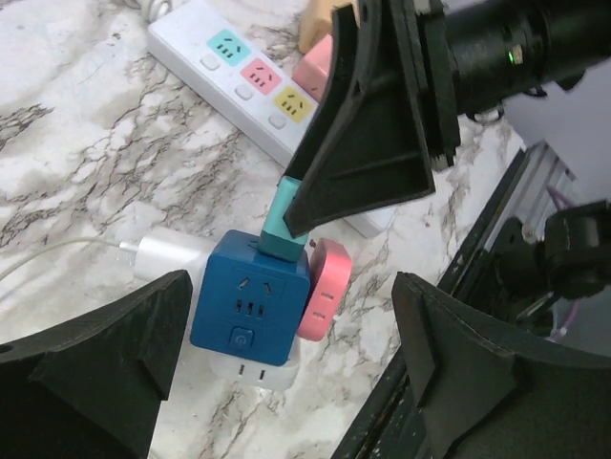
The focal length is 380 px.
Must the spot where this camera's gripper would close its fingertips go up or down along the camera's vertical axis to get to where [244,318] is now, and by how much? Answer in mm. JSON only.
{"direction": "down", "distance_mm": 28}

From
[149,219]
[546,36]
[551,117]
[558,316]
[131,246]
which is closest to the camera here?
[546,36]

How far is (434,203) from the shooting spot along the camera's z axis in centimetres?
48.4

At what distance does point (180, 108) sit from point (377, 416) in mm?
352

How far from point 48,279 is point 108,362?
23.1 centimetres

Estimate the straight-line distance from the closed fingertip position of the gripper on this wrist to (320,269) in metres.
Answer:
0.068

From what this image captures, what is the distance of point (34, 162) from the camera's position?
0.955 feet

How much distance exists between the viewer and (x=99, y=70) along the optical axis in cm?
33.9

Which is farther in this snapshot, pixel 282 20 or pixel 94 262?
pixel 282 20

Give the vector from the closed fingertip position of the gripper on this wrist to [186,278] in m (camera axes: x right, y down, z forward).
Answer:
(-0.042, -0.001, 0.000)

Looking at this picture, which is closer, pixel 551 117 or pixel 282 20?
pixel 282 20

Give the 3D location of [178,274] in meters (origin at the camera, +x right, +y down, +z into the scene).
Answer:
(-0.049, 0.015, 0.140)

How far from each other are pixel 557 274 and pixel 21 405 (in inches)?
17.93

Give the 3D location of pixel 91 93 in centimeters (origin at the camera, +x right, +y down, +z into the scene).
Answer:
(-19.3, -12.5, 32.8)

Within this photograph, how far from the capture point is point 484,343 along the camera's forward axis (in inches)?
3.16

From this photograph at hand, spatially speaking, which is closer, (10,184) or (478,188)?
(10,184)

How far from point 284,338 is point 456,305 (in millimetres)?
125

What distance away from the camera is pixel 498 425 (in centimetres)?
7.1

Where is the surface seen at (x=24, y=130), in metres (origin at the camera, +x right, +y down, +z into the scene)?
(-0.227, -0.082, 0.295)

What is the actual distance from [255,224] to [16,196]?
188 mm

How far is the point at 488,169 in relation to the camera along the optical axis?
0.564m

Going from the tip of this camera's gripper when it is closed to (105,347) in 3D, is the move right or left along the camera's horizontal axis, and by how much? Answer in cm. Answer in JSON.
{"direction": "left", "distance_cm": 4.1}

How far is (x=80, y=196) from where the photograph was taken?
0.977 ft

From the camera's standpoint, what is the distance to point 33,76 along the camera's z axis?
31.1 cm

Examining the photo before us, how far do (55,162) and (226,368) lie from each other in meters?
0.222

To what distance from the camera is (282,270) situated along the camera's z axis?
20.6 centimetres

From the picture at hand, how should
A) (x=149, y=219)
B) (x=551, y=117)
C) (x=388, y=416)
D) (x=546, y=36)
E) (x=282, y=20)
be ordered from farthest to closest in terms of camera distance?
(x=551, y=117) > (x=282, y=20) > (x=388, y=416) > (x=149, y=219) > (x=546, y=36)
